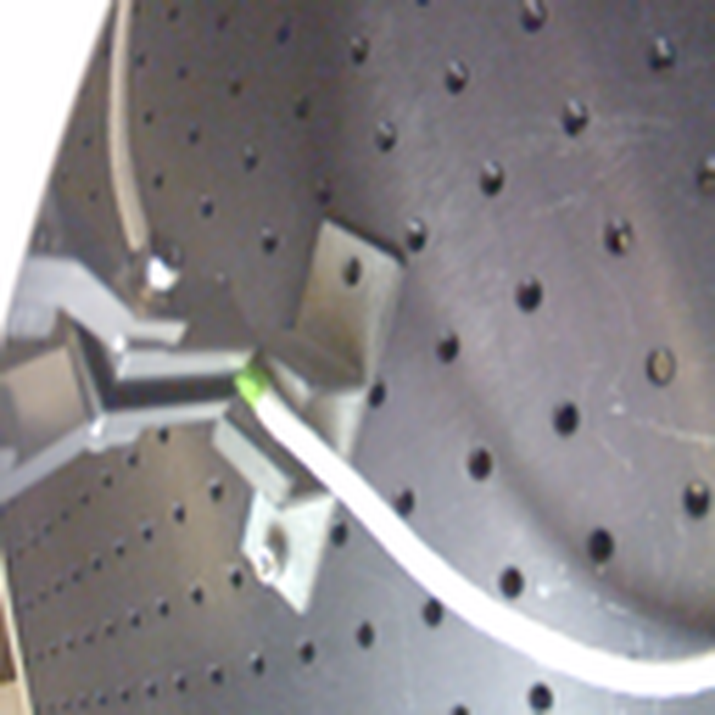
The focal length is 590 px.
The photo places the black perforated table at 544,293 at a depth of 14.2 cm.
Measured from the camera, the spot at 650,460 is 12.5 cm away.
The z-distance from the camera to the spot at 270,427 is 15.0 cm.
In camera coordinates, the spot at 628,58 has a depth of 12.7 cm.
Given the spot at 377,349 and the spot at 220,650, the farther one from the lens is the spot at 220,650.
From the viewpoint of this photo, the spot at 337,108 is 18.0 cm away.
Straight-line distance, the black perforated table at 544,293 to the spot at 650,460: 4.1 cm.
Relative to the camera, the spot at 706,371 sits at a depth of 11.8 cm.
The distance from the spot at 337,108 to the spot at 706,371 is 12.2 cm.
